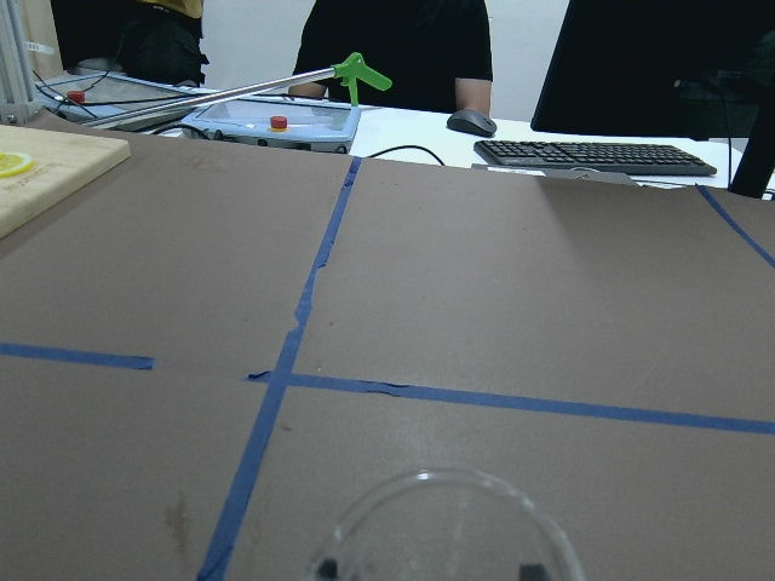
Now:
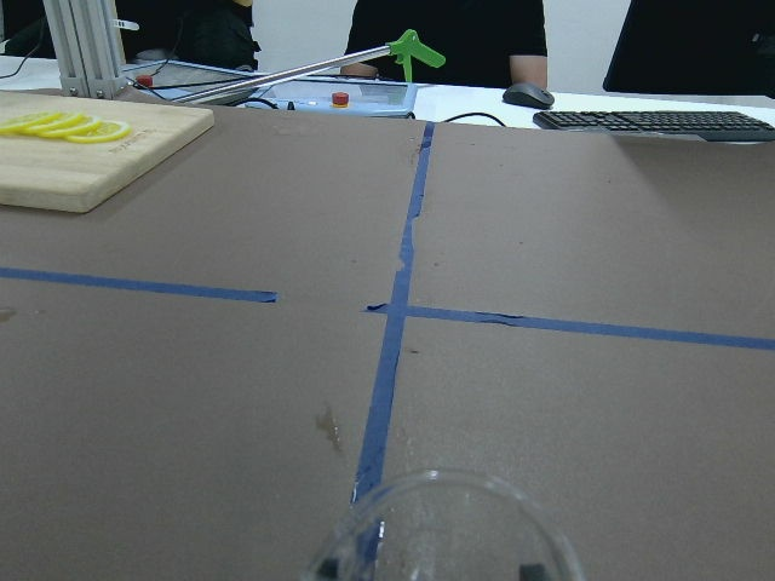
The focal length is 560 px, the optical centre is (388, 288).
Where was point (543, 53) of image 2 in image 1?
[488, 78]
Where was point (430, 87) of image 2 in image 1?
[377, 110]
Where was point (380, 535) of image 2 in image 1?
out of view
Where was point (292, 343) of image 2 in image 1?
[159, 419]
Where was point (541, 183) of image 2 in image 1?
[456, 230]
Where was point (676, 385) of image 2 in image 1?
[549, 465]
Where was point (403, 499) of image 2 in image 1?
out of view
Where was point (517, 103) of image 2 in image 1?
[460, 130]
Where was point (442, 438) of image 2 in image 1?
[297, 534]
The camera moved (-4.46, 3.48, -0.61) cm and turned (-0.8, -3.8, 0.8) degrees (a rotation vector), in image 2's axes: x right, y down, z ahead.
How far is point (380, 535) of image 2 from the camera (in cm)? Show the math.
In image 1: out of view, so can't triangulate
Estimated depth: about 20.0 cm
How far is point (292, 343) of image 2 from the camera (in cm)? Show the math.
In image 1: (159, 419)
Lens distortion: small
Corrected for the turn = (159, 419) rotated by (0.8, 3.8, -0.8) degrees = (204, 411)
Parallax in x = 204 - 292 = -88 px
Pixels from centre = 204 - 388 = -184 px
Depth = (focal length * move right - pixels from centre * move ahead) / parallax = (560 * (-4.46) - (-184) * (-0.61)) / (-88) = (-2497.6 - 112.24) / (-88) = -2609.84 / (-88) = 29.7 cm
